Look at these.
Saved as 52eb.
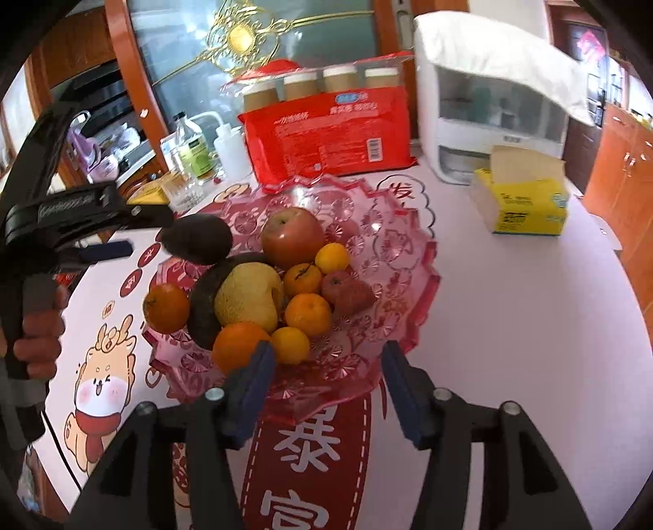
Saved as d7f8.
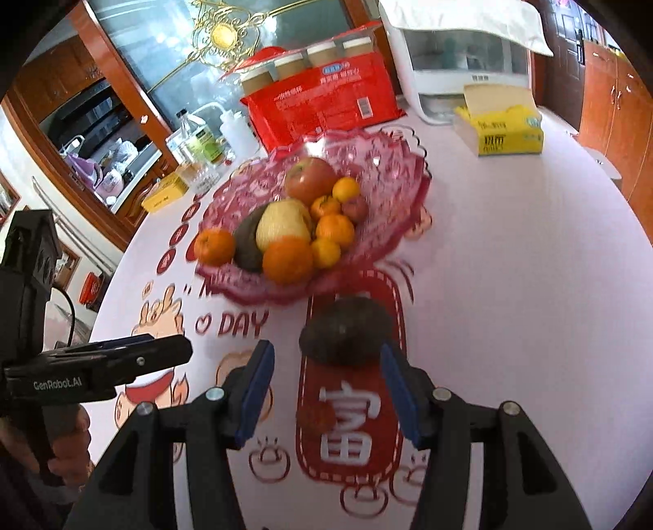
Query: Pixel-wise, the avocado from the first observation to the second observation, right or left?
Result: Right
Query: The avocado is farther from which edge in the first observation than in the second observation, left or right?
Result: Right
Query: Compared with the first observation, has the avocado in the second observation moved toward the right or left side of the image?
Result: Right
